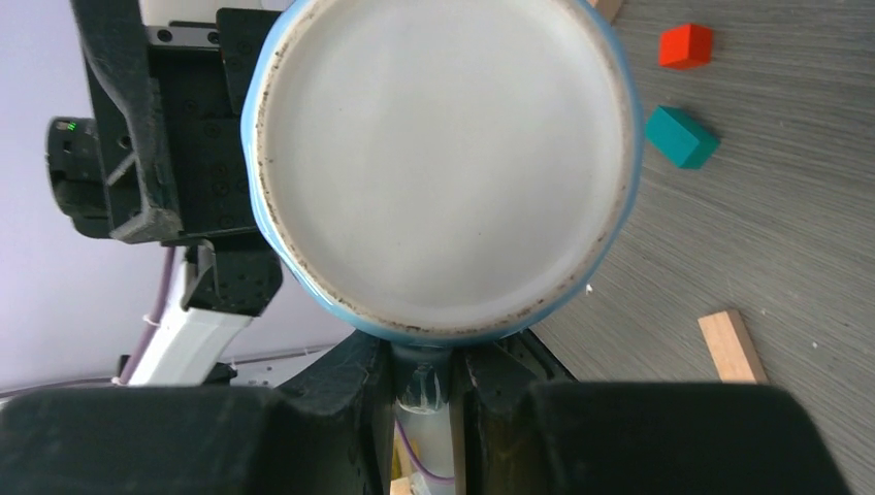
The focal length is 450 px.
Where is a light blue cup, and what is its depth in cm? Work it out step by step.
Position in the image: (442, 119)
Opposite edges: (248, 172), (639, 172)
Size in the image = 639 − 248 = 391 px
Real size ≈ 7.3 cm
Depth = focal length × real size / size in the image = 450 × 7.3 / 391 = 8.4 cm
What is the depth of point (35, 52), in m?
0.516
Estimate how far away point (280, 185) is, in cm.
8.2
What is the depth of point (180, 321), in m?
0.338
